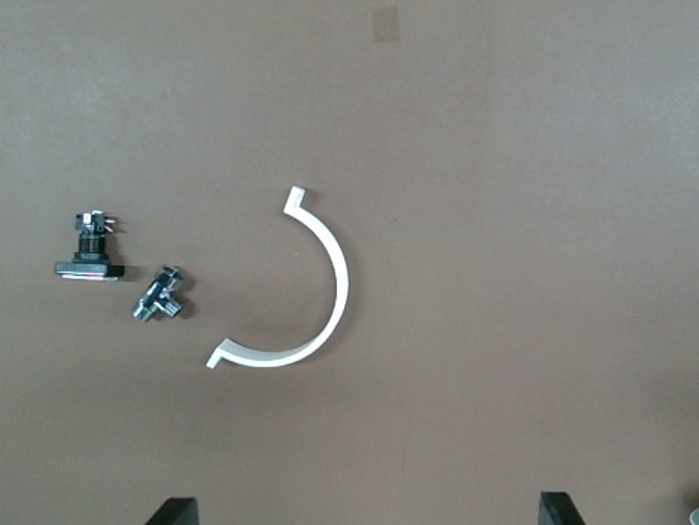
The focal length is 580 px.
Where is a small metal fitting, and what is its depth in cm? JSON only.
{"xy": [157, 299], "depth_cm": 55.8}
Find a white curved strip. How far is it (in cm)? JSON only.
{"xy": [236, 354], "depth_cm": 56.4}
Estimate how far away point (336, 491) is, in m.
0.60
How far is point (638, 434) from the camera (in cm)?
57.8
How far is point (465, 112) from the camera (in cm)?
52.9
